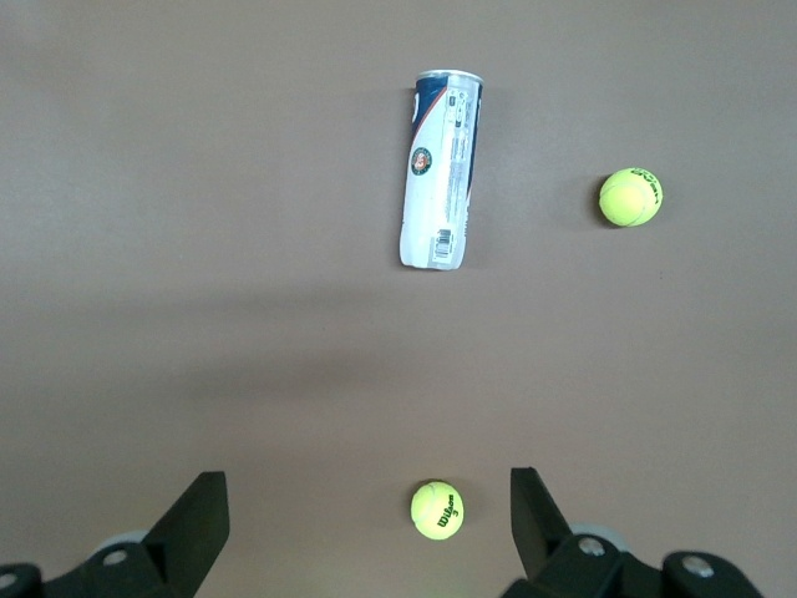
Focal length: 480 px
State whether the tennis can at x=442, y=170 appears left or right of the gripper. right
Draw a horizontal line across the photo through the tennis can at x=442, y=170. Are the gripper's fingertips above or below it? below
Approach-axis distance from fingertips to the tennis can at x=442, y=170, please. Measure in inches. 14.8 inches
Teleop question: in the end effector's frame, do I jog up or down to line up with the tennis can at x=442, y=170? up
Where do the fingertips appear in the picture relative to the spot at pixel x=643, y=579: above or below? above
